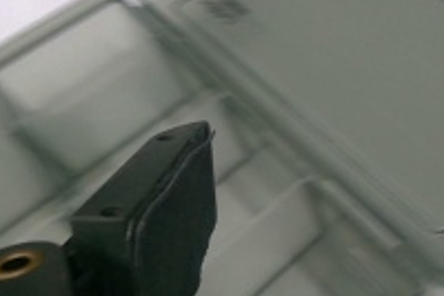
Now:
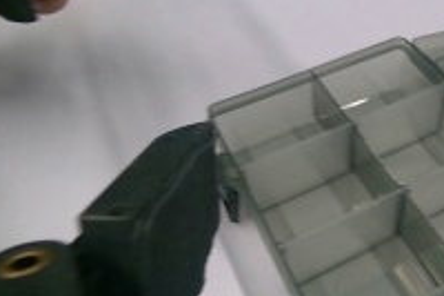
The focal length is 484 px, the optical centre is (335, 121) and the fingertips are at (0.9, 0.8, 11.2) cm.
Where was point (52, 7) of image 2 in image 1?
out of view
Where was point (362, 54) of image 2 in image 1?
[54, 23]
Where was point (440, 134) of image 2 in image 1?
[194, 101]
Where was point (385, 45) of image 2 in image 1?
[86, 4]
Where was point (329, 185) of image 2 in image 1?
[42, 211]
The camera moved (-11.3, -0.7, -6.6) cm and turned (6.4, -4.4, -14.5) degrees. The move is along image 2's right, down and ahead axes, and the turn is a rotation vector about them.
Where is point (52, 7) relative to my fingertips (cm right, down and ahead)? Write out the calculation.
Match in image 1: out of view, so can't triangulate
Estimated depth ≈ 28.8 cm
Right of the camera ≈ -17.0 cm
Down from the camera ≈ -6.8 cm
From the fingertips = (right, down, depth) - fingertips = (-17.0, -6.8, 28.8) - (0.9, 0.8, 11.2) = (-17.9, -7.6, 17.6) cm
Between the fingers? no
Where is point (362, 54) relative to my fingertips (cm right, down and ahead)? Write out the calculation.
Match in image 1: (54, 23)
Lens distortion: small
With the camera's turn undone = (54, 23) rotated by (-6.4, 4.4, 14.5) degrees = (131, 22)
Disparity in x = 131 - 362 = -231 px
Pixels from centre = 131 - 335 = -204 px
Depth = (focal length × move right - pixels from centre × move ahead) / disparity = (484 × (-11.3) - (-204) × (-6.6)) / (-231) = (-5469.2 - 1346.4) / (-231) = -6815.6 / (-231) = 29.5 cm
Right of the camera = (x - centre x) × depth / focal length = (362 - 335) × 29.5 / 484 = 1.6 cm
Down from the camera = (y - centre y) × depth / focal length = (54 - 121) × 29.5 / 484 = -4.1 cm
From the fingertips = (right, down, depth) - fingertips = (1.6, -4.1, 29.5) - (0.9, 0.8, 11.2) = (0.7, -4.9, 18.3) cm
Between the fingers? no
